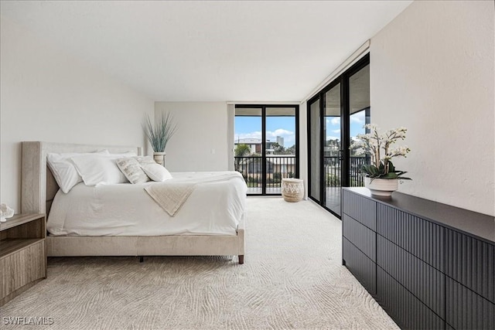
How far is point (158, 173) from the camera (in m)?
3.117
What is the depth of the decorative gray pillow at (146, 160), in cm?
333.2
